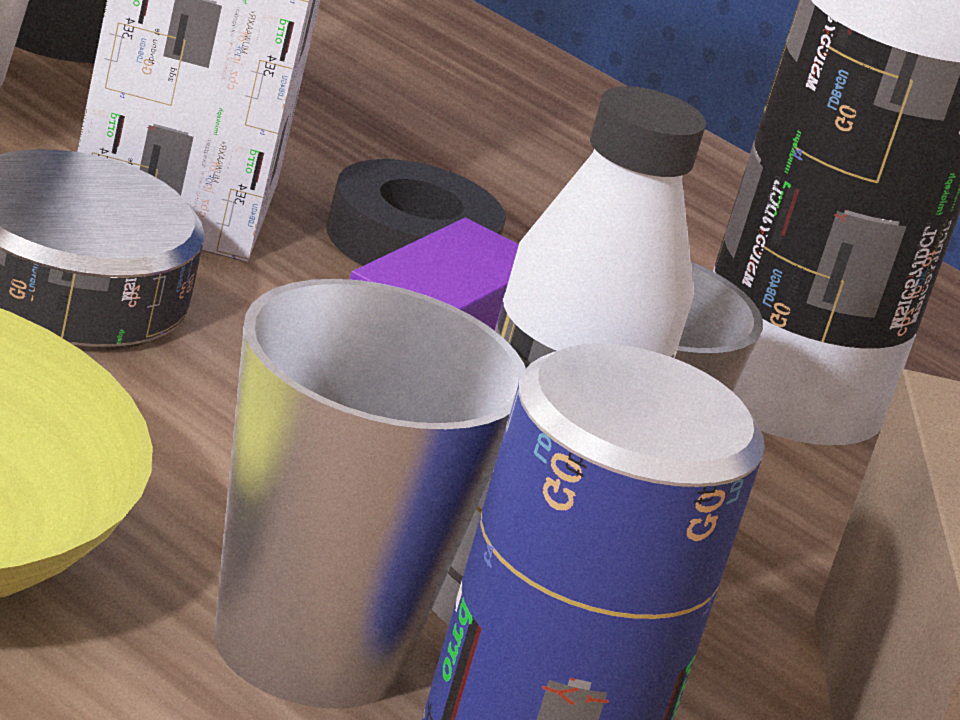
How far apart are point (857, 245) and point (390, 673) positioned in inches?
10.29

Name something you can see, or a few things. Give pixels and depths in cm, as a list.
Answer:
- can [94,248]: 93.2 cm

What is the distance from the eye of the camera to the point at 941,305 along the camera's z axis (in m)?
1.143

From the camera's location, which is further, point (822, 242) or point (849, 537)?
point (822, 242)

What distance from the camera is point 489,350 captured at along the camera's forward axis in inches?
31.57

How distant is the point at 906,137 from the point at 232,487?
291 mm

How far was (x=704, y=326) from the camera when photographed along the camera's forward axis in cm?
91.6

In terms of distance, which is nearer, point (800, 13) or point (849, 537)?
point (849, 537)

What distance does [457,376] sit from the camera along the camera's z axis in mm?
811

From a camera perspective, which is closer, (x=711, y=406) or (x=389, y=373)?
(x=711, y=406)

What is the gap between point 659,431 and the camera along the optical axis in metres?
0.729

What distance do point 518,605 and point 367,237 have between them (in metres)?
0.324

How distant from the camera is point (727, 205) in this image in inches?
46.39

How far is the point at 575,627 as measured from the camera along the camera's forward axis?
2.417 feet

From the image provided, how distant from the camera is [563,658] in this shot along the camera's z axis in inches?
29.18

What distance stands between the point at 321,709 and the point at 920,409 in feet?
0.651

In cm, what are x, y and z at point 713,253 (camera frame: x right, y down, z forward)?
(9.2, -4.2, 113.3)

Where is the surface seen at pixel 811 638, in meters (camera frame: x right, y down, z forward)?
(0.104, 0.087, 0.897)
